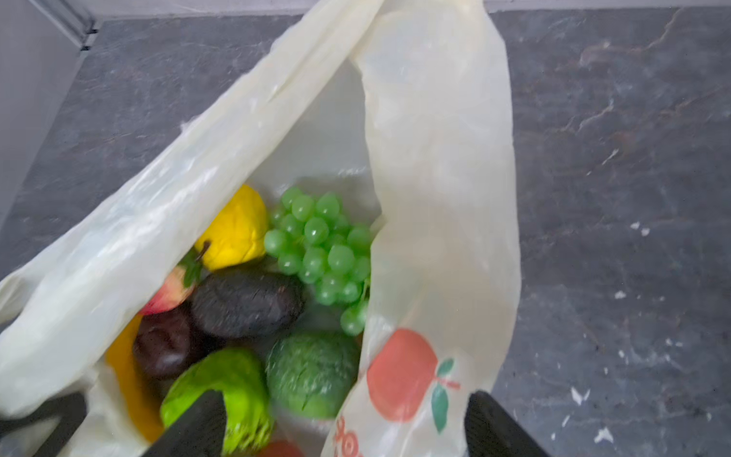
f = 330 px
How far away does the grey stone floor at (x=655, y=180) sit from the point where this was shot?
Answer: Roughly 27.4 cm
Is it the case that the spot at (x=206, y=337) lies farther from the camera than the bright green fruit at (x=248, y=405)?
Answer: Yes
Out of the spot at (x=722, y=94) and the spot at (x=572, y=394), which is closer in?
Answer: The spot at (x=572, y=394)
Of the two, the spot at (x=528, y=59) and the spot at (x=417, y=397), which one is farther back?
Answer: The spot at (x=528, y=59)
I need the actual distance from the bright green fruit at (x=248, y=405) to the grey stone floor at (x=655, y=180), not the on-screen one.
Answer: Roughly 34.3 cm
